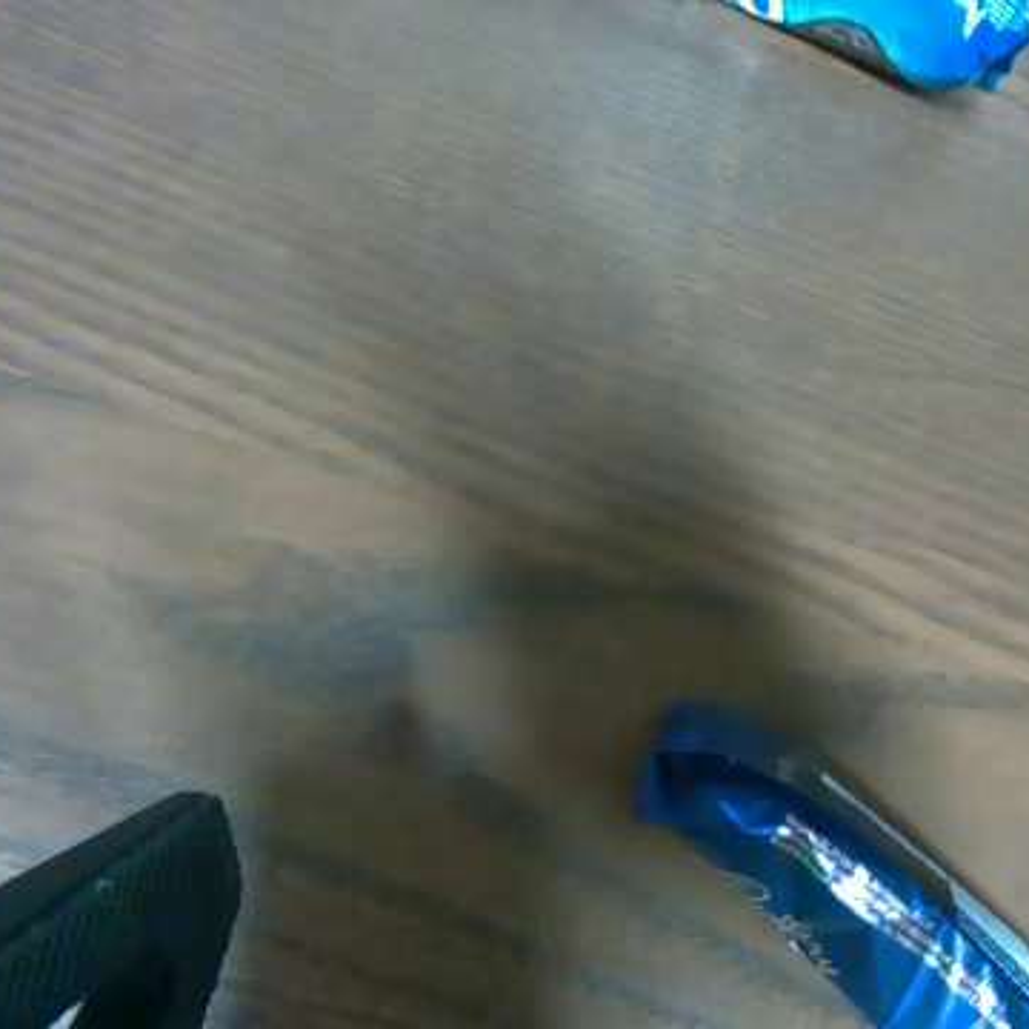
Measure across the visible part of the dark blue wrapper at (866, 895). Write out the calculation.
Physical span ~ 3.2 cm
Edges: (809, 961), (911, 845)
Span in the image = sqrt((911 - 809)**2 + (961 - 845)**2) = 154 px
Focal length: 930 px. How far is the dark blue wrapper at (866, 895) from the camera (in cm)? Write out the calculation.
Distance = focal length * physical span / span in the image = 930 * 3.2 / 154 = 19.3 cm
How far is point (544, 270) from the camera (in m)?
0.24
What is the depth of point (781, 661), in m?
0.21
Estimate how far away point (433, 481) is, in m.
0.21
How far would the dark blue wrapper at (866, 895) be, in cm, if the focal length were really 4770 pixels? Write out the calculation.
Distance = focal length * physical span / span in the image = 4770 * 3.2 / 154 = 99.1 cm
